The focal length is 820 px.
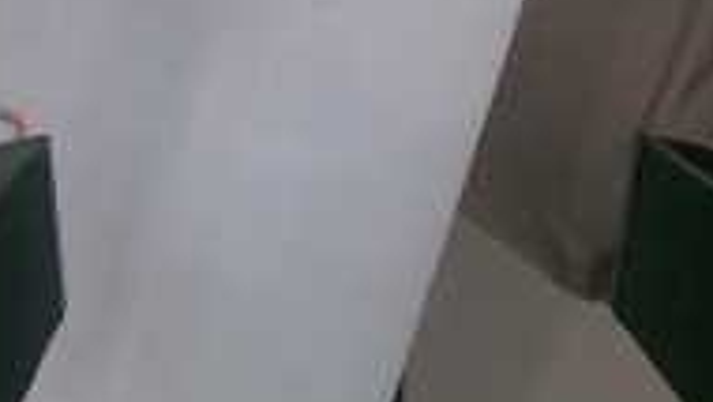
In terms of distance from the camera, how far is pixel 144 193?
0.255m

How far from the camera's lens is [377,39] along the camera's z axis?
0.255 m

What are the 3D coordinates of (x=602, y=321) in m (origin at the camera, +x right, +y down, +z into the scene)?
(0.306, 0.151, 1.071)

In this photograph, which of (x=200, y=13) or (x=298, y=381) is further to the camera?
(x=298, y=381)

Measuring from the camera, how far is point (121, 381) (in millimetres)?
274

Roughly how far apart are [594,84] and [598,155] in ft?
0.119

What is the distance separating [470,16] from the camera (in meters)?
0.258

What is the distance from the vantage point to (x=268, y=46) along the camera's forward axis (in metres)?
0.248

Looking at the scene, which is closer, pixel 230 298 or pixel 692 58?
pixel 230 298

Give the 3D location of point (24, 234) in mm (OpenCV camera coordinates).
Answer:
(-41, 4, 98)

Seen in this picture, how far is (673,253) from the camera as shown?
0.354ft

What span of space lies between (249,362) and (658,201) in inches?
7.61

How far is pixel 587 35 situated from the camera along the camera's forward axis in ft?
1.388

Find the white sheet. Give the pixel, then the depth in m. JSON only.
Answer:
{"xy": [298, 107], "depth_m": 0.256}

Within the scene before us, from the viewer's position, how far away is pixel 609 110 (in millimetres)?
420

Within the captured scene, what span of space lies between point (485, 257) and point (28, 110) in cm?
81.1

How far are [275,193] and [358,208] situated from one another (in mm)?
28

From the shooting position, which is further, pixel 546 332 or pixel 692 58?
pixel 546 332
